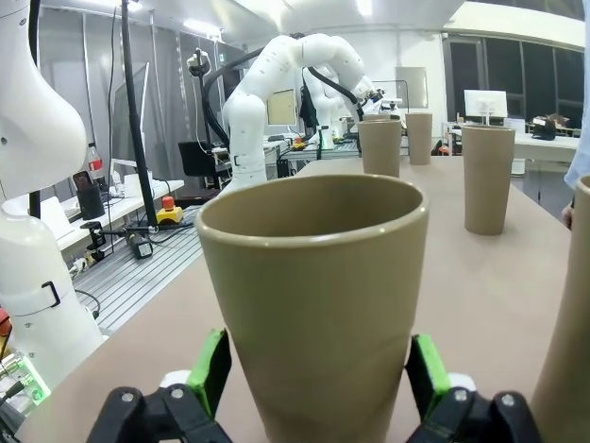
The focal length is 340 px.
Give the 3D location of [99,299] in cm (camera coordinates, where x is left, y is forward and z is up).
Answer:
(45.1, 67.8, -17.8)

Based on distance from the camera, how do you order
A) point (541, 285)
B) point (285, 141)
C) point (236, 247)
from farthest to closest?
point (285, 141) → point (541, 285) → point (236, 247)

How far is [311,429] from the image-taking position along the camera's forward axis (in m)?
0.119

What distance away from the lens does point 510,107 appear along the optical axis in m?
4.870

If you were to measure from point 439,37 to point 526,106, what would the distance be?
196.4 centimetres

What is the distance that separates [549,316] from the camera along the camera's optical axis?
0.261 meters

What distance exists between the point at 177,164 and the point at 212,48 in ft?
7.505

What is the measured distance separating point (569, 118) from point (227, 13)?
609.0 cm

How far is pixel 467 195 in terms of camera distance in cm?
47.4

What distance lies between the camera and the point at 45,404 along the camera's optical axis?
21.5 cm

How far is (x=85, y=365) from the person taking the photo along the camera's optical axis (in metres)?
0.268

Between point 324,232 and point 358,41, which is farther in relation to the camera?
point 358,41

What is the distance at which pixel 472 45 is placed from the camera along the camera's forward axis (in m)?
4.672

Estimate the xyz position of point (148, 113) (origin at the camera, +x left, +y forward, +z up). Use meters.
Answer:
(1.949, 4.096, 1.447)

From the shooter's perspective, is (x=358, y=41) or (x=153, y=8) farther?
(x=358, y=41)

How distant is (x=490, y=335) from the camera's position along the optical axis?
260 millimetres

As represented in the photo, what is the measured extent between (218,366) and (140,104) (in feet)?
3.811

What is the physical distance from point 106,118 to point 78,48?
0.923 m

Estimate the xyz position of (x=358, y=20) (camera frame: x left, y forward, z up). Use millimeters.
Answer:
(-1003, 4698, 3214)

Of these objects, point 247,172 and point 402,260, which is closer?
point 402,260

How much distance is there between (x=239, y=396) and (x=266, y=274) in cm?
19.4

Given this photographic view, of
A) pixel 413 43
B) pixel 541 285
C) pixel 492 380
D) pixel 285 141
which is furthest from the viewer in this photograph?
pixel 413 43

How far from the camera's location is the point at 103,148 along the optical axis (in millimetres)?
3414
